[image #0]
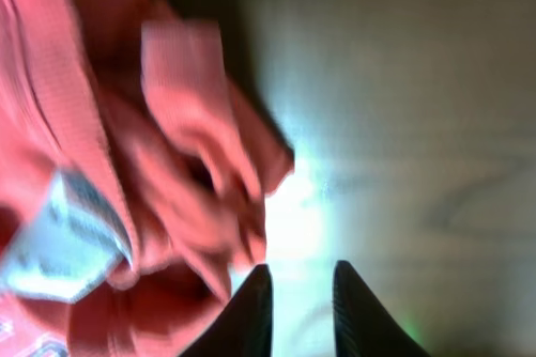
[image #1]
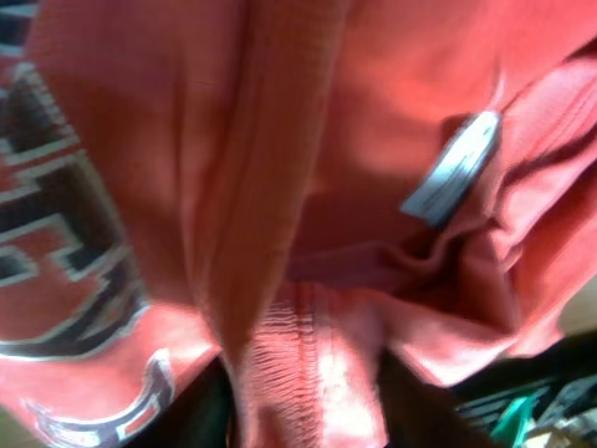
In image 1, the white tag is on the right.
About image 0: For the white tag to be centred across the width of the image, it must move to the right.
